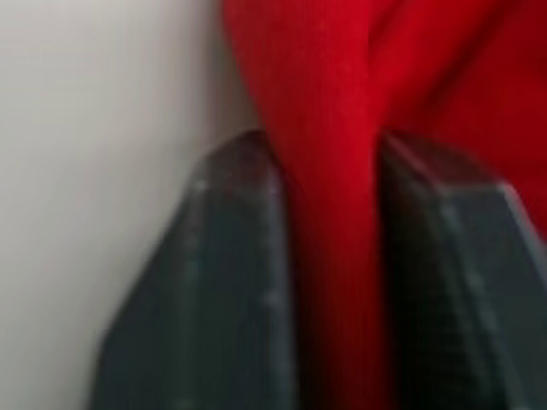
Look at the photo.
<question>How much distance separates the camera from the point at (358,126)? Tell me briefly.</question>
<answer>About 0.083 m.</answer>
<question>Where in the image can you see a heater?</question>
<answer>I don't see any heater in this image.</answer>
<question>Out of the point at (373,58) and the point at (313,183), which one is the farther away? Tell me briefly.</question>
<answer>It's the point at (373,58).</answer>
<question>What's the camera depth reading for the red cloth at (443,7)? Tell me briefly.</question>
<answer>About 0.107 m from the camera.</answer>
